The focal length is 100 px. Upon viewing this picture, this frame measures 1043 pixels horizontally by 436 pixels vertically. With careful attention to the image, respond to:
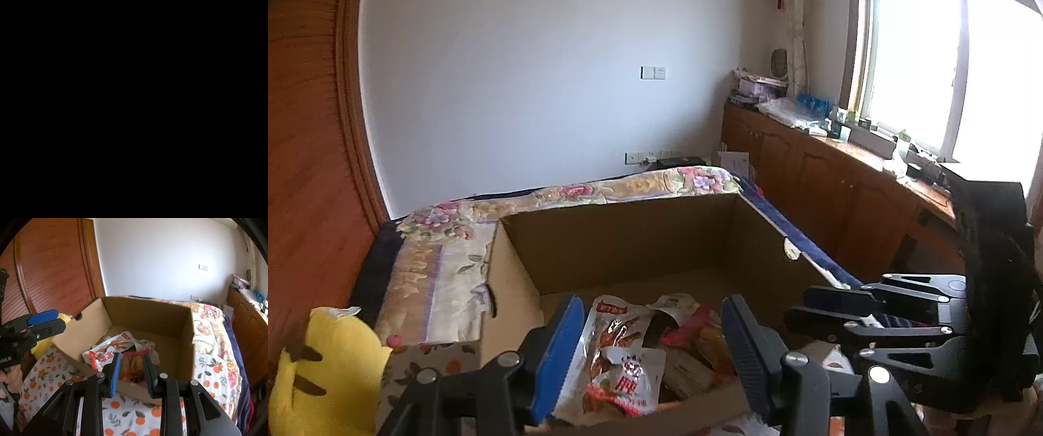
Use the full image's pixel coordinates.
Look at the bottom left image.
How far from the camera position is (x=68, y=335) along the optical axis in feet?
0.801

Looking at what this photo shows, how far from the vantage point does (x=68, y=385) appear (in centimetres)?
5.9

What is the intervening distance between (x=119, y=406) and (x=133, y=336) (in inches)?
9.16

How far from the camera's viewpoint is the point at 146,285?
5.913 ft

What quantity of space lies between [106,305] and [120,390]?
28.3 centimetres

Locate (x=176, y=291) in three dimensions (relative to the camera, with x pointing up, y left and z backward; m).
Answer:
(0.682, -0.821, -1.648)

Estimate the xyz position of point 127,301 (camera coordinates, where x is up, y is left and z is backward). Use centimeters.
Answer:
(8.8, 1.3, -31.6)

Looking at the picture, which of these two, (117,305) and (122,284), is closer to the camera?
(117,305)

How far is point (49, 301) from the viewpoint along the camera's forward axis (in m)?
0.597

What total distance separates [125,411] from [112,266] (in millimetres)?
2142

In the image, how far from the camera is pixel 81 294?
0.924 m

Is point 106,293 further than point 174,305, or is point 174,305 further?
point 106,293

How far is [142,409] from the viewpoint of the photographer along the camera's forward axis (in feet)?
0.579

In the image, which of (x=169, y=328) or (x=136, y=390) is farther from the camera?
(x=169, y=328)

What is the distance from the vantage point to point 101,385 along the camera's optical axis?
68mm

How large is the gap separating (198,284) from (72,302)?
188.6 centimetres

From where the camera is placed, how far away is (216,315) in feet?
2.604
